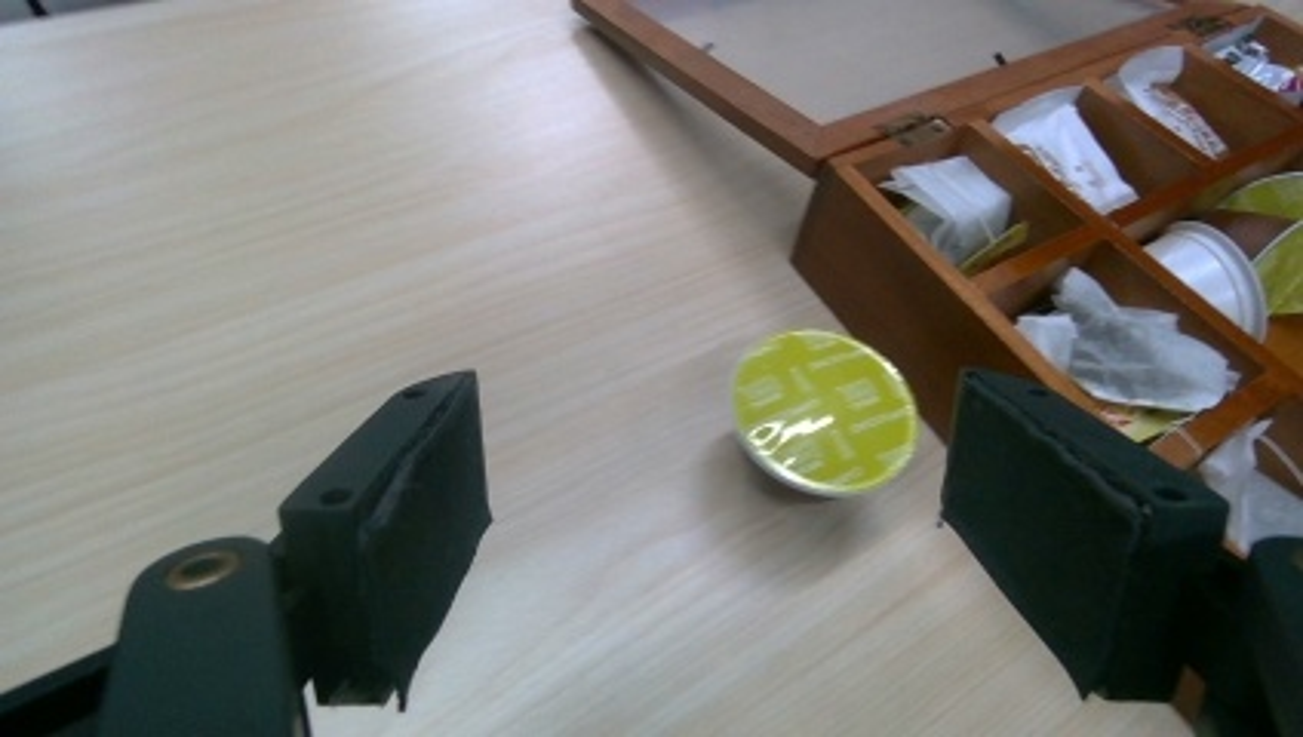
Width of the yellow-green foil lid please. Answer in inches. 2.0 inches.
Length of the straight line joining the yellow-green foil lid at column 825, row 413 and the wooden compartment box at column 858, row 244? Answer in inches. 2.6 inches.
distance from camera to the wooden compartment box? Answer in inches. 8.8 inches.
Let me know the depth of the yellow-green foil lid. Answer in inches. 7.5 inches.
